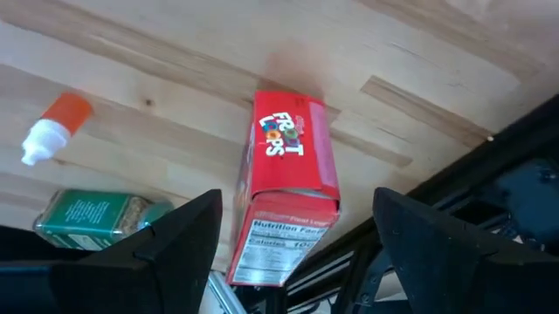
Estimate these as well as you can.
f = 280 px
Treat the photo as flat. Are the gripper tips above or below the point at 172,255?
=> above
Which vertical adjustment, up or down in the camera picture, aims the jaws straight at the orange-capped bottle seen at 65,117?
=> up
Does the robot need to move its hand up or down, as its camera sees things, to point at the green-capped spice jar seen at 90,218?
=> down
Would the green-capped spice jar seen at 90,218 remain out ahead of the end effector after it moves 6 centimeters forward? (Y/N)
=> Y
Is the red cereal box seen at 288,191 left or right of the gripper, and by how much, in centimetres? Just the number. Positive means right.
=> -0.6
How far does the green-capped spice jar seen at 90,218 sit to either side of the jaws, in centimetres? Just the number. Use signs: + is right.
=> -17.3
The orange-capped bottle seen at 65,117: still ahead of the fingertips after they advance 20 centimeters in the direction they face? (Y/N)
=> N
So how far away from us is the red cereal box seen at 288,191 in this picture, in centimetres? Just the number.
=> 11.9
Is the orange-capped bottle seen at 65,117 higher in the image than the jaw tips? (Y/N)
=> Y
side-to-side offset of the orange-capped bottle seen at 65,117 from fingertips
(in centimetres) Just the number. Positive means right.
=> -13.7
